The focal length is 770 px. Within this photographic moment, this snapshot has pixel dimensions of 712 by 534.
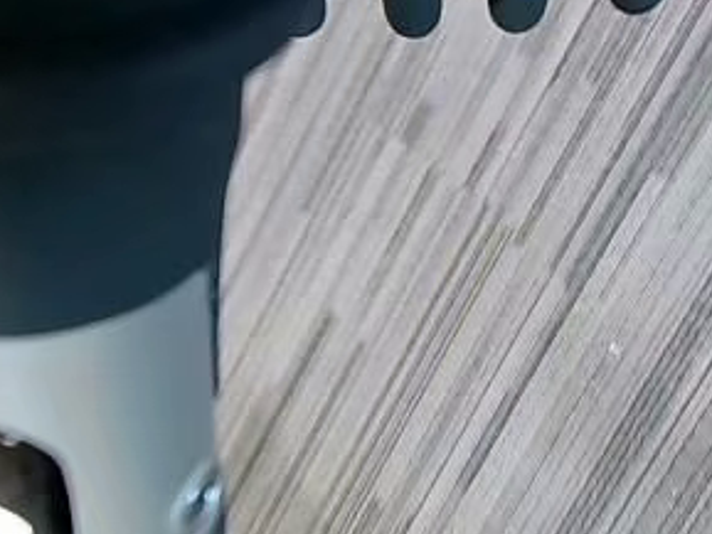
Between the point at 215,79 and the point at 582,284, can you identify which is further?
the point at 582,284

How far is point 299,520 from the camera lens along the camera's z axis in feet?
2.92

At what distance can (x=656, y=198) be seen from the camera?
2.143ft

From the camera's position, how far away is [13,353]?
0.07 meters

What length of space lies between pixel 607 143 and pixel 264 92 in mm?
491

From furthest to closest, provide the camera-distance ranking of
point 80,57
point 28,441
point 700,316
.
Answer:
point 700,316 → point 28,441 → point 80,57

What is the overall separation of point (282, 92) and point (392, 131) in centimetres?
20.5

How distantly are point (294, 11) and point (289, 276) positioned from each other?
87.6cm

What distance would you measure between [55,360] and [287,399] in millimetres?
861

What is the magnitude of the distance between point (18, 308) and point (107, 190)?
0.01 metres

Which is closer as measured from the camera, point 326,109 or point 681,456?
point 681,456

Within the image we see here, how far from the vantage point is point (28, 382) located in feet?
0.25

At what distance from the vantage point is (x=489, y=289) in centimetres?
75.6

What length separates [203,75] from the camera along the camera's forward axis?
64 mm

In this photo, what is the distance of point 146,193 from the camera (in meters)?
0.07

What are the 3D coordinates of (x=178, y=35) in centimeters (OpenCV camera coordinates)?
(-1.4, -1.8, 6.0)

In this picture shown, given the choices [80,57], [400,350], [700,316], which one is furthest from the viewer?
[400,350]

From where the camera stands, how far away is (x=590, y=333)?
68.3cm

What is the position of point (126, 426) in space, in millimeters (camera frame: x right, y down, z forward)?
(-24, 17, 85)

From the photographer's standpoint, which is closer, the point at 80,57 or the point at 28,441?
the point at 80,57

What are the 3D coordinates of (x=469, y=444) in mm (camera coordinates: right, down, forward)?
(107, 164, 755)

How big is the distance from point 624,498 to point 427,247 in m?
0.29

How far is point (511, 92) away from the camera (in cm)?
75.7
